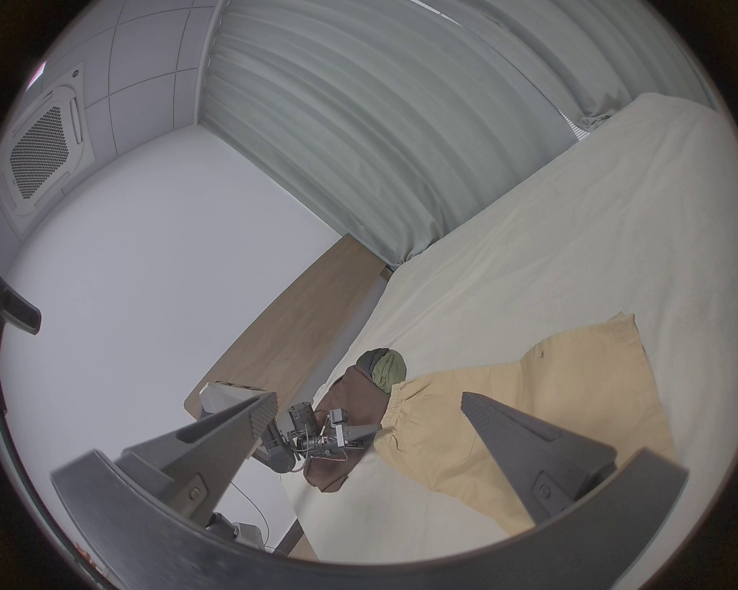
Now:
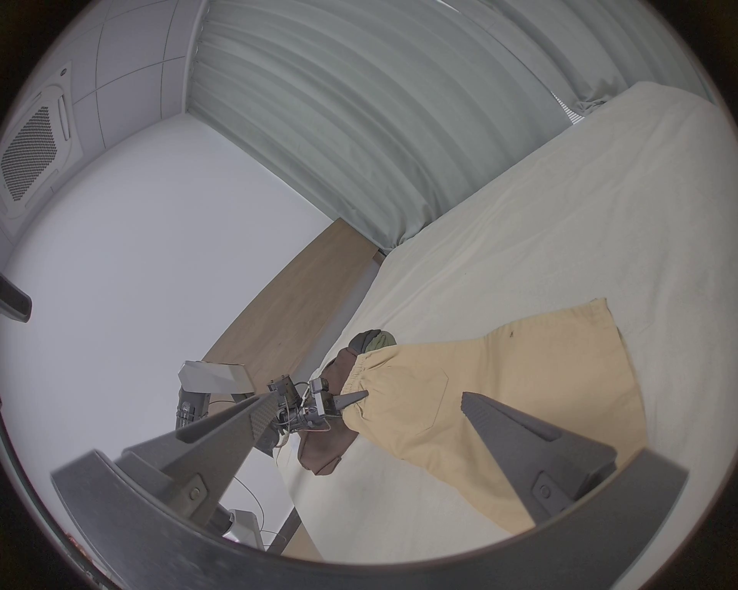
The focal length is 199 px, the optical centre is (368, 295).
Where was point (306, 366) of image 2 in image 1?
[311, 382]
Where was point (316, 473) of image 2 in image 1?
[322, 490]
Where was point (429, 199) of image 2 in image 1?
[437, 217]
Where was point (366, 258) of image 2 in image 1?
[373, 274]
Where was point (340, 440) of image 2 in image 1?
[347, 458]
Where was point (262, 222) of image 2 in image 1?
[272, 236]
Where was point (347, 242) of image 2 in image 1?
[355, 258]
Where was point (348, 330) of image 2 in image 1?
[355, 347]
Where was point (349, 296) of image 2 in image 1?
[356, 312]
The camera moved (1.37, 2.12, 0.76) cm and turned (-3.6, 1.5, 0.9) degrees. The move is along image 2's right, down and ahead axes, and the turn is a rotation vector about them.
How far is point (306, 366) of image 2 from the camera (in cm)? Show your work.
Same point in image 1: (311, 382)
Lens distortion: small
Without the rotation = (311, 382) rotated by (3.6, -1.5, -0.9) degrees = (308, 369)
Shift in y = 369 - 366 = 3 px, too small to triangulate
Depth by eye ~ 97.5 cm
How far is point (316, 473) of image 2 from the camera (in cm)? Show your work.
Same point in image 1: (322, 490)
Lens distortion: too large to triangulate
Depth by eye ~ 37.2 cm
